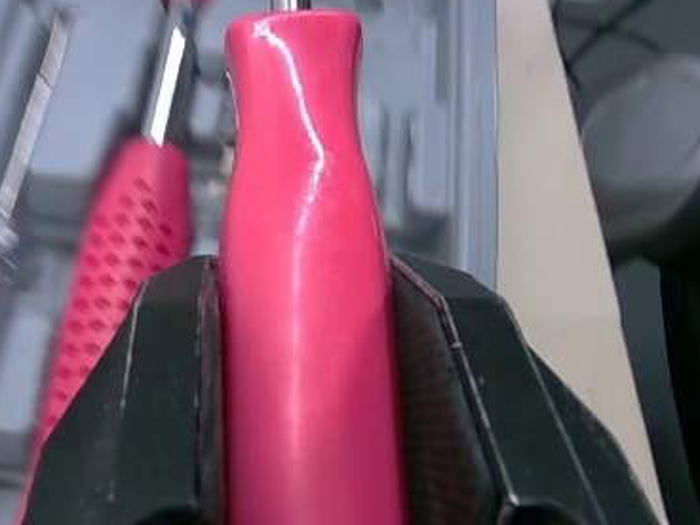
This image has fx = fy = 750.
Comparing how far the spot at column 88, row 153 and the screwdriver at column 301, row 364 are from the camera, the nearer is the screwdriver at column 301, row 364.
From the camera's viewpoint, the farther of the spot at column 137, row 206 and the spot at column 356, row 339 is the spot at column 137, row 206.
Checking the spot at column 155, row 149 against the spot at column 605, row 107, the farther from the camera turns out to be the spot at column 605, row 107.
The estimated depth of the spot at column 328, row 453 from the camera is 0.073 meters.
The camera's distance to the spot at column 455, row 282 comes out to 0.082 meters.
